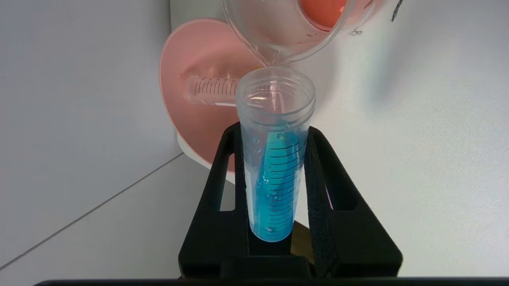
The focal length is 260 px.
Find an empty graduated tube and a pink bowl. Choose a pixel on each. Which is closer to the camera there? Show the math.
Empty graduated tube: pixel (210, 89), depth ≈ 26.6 cm
Pink bowl: pixel (195, 118), depth ≈ 30.0 cm
Depths: 26.6 < 30.0
Closer to the camera: empty graduated tube
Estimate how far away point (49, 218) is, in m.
0.295
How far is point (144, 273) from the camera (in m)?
0.523
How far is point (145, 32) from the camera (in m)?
0.302
